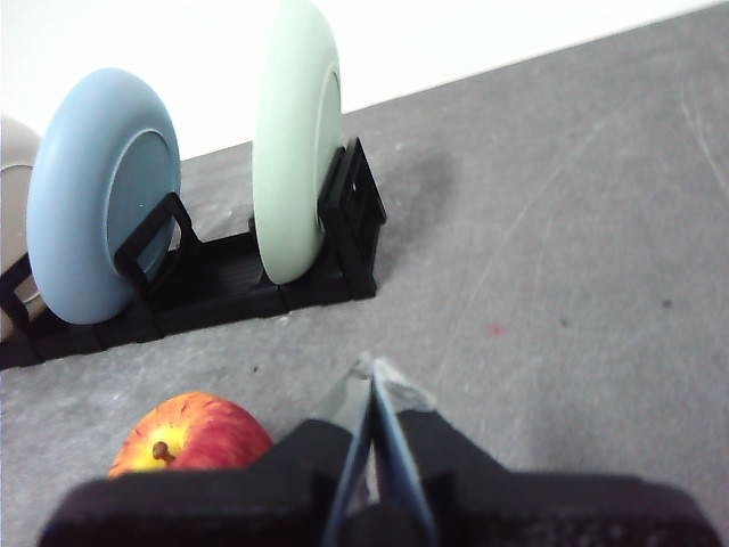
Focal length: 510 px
To center the light blue plate seen at (107, 160) on the tool axis, the gripper moves eighteen centimetres to the left and two centimetres up.
To center the apple seen at (198, 430) on the tool axis, the gripper moves seven centimetres to the left and seven centimetres down.
The forward offset of the light blue plate seen at (107, 160) from the gripper's fingertips along the tool axis is twenty-three centimetres.
